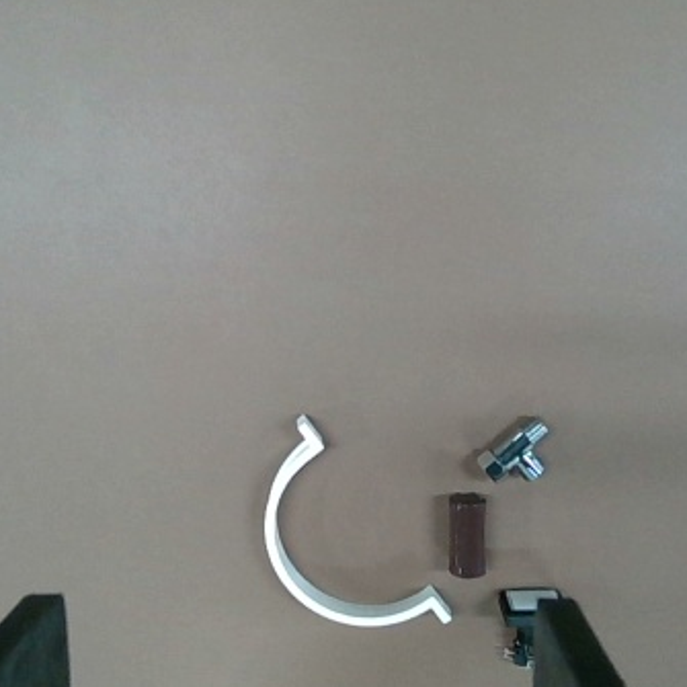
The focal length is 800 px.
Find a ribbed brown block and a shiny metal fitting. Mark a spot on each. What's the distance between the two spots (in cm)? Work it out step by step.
Ribbed brown block: pixel (464, 536), depth ≈ 62.0 cm
Shiny metal fitting: pixel (515, 452), depth ≈ 62.1 cm
Difference in the image plane ≈ 7.7 cm
Depth difference = 62.1 − 62.0 = 0.1 cm
Distance = √(difference in the image plane² + depth difference²) = √(7.7² + 0.1²) = 7.7 cm
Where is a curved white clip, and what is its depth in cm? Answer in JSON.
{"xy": [296, 579], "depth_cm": 63.5}
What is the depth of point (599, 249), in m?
0.616
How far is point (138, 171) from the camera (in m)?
0.604
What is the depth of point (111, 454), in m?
0.632
